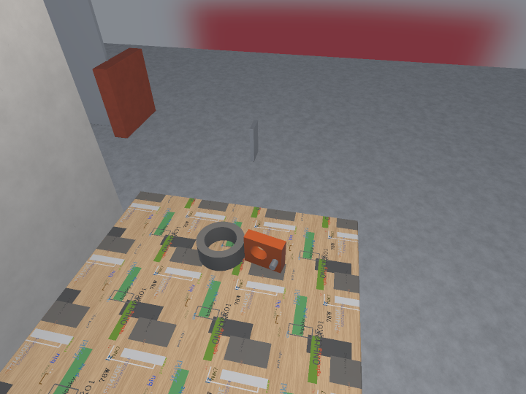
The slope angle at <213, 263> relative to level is 90 degrees.
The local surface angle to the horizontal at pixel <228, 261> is 90 degrees.
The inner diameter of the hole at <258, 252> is 41 mm.
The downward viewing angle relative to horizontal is 40 degrees.
